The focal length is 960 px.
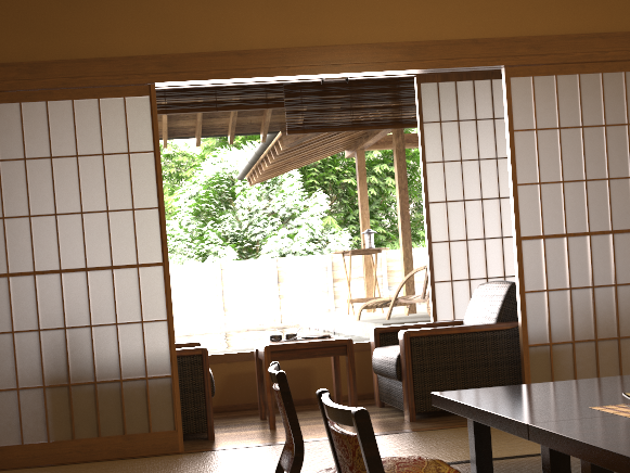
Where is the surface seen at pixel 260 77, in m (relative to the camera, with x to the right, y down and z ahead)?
(-0.29, -0.83, 5.15)

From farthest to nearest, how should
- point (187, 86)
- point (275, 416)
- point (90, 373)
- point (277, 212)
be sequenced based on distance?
point (277, 212) > point (90, 373) > point (187, 86) > point (275, 416)

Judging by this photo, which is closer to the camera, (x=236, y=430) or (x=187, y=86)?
(x=236, y=430)

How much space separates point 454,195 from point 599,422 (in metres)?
9.41

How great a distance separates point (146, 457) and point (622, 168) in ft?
19.5

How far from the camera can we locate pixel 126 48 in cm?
504

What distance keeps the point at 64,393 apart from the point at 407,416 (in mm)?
3358

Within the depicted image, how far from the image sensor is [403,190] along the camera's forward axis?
989cm

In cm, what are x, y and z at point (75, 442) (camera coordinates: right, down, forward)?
(-125, 107, 487)

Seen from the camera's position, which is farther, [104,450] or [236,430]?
[236,430]

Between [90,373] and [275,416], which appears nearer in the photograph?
[275,416]

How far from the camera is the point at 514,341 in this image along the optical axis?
566cm

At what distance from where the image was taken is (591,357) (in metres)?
8.33

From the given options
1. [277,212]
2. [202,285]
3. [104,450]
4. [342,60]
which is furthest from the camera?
[277,212]

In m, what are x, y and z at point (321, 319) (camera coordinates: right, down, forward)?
(0.07, 0.93, 10.69)

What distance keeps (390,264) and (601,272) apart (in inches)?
177

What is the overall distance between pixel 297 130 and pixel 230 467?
10.2 feet

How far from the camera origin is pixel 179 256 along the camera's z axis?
686 inches

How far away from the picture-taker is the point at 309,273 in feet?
42.7

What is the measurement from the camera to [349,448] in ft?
7.06

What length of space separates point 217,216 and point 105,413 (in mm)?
9967

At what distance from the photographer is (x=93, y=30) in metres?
5.02

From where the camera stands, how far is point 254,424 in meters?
5.85
